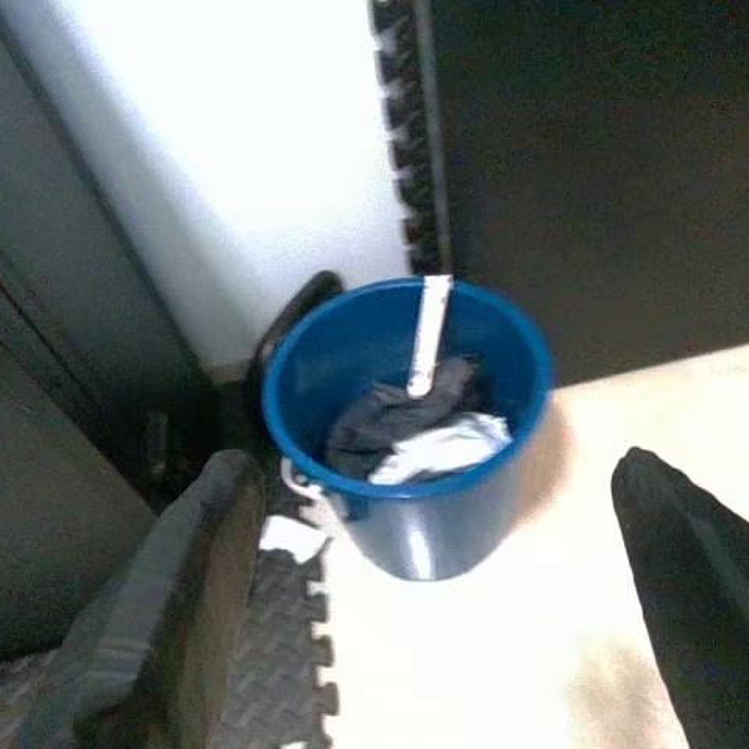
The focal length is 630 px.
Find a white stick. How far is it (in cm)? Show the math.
Position in the image: (437, 284)
Edge pixels: (418, 396), (439, 275)
Span in pixels = √((439 - 418)² + (396 - 275)²) = 123 px
Real span ≈ 15.2 cm
Depth = focal length · real span / span in pixels = 630 · 15.2 / 123 = 77.9 cm
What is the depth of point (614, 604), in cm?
75.8
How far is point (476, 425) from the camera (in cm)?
75.4
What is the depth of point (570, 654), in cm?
73.0
